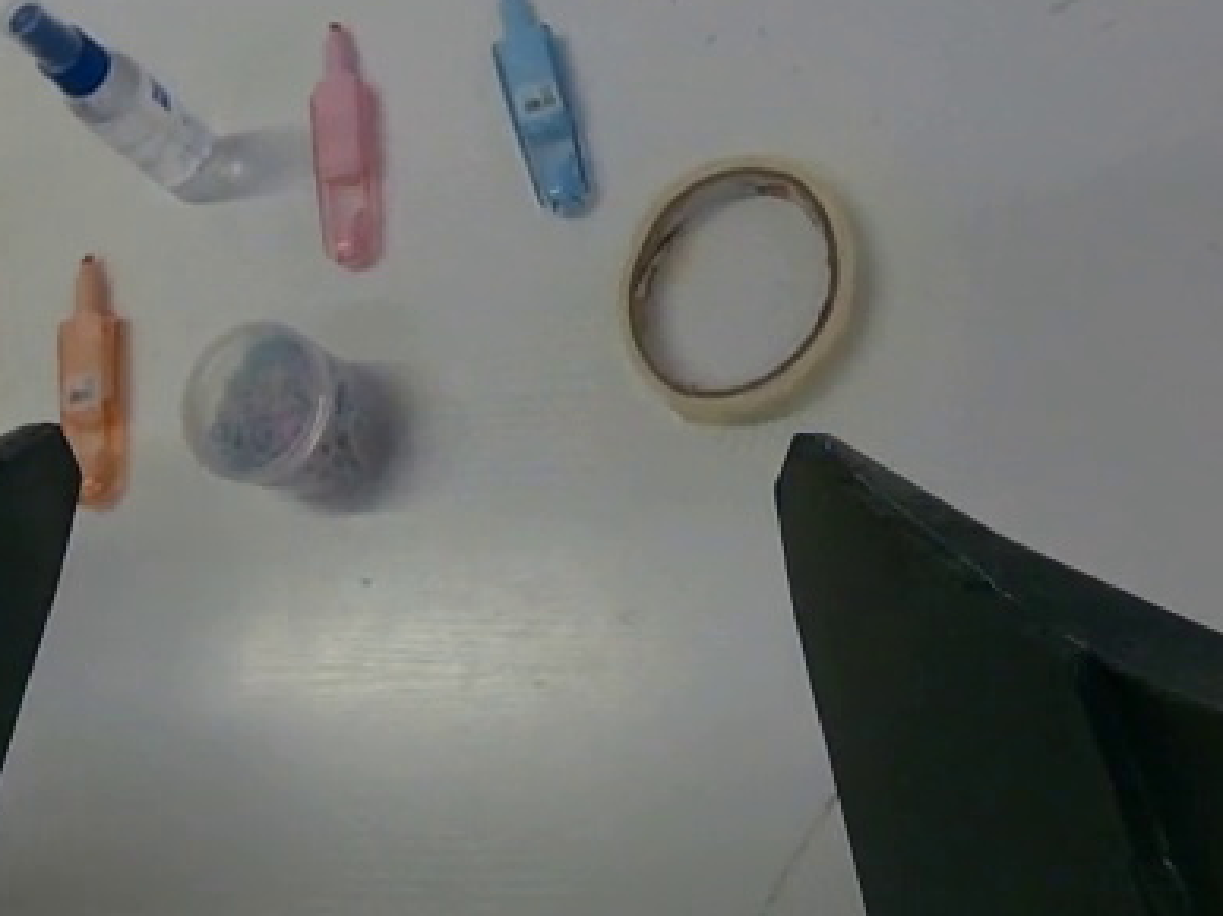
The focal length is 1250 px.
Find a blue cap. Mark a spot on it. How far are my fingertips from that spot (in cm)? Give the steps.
Where the fingertips would meet: pixel (418, 460), depth: about 14.9 cm
Blue cap: pixel (64, 48), depth: about 45.2 cm
Ahead = object depth - fingertip depth = 45.2 - 14.9 = 30.3 cm
Right of the fingertips: about -14.1 cm
Down from the fingertips: about -11.1 cm
Straight-line distance = sqrt(ahead^2 + right^2 + down^2) = sqrt(30.3^2 + (-14.1)^2 + (-11.1)^2) = 35.2 cm
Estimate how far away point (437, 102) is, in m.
0.524
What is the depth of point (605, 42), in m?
0.509
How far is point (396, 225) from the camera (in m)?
0.510
